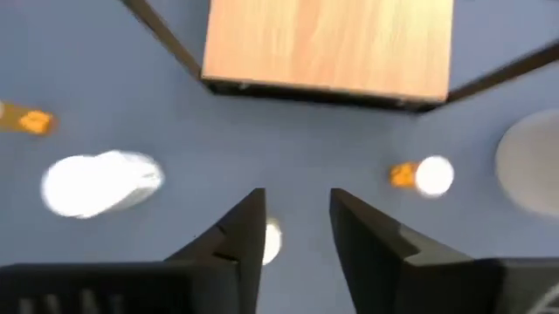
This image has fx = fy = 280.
Q: If the photo were flipped horizontally, which side would the white cap seen at (435,170) be on, left or right?
A: Left
Q: To push the white cap seen at (435,170) toward the yellowish bottle seen at (22,119), which side of the white cap seen at (435,170) does my hand go on, left or right, from the camera's view?
A: Right
Q: If the image is covered over from the top downward, is the yellowish bottle seen at (22,119) hidden before the white cap seen at (435,170)?
A: Yes
